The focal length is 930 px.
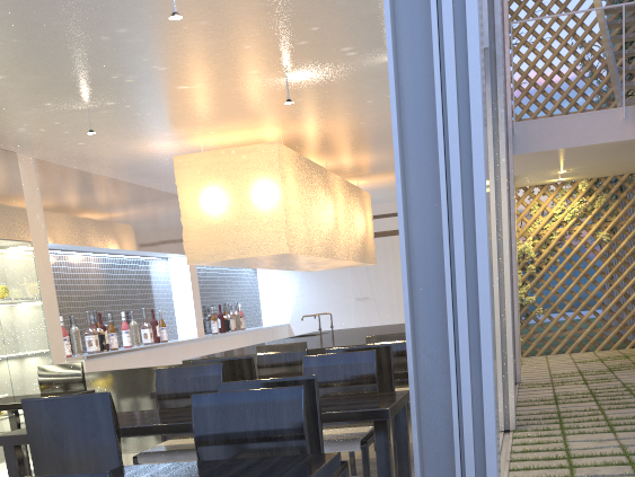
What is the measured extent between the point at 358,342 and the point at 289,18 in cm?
167

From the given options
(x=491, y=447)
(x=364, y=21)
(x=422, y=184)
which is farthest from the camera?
(x=364, y=21)

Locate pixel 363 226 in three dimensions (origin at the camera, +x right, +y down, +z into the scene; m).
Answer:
(0.27, -0.05, 5.83)

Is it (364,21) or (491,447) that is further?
(364,21)

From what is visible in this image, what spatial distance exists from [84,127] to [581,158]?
3.40m

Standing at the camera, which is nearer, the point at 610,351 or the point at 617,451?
the point at 617,451

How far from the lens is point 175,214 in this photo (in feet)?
18.7

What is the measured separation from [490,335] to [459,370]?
85 mm

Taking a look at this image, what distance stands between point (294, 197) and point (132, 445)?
1242 millimetres

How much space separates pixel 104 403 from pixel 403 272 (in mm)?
621

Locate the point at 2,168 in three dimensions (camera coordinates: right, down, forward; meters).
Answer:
(-1.21, -0.24, 3.88)

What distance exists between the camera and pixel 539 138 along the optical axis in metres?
5.58

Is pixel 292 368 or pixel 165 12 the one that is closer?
pixel 165 12

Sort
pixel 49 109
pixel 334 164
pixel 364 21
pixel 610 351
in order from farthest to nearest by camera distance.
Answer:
pixel 610 351 > pixel 334 164 > pixel 49 109 > pixel 364 21

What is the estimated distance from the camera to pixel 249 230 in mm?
3995

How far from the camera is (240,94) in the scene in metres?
3.42

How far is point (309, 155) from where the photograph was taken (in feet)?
15.9

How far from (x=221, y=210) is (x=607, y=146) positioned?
102 inches

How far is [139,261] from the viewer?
540cm

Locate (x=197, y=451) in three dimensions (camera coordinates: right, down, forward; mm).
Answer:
(-199, 338, 1521)

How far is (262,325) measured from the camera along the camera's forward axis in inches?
301

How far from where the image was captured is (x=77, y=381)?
143 inches

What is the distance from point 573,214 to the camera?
7.40 meters
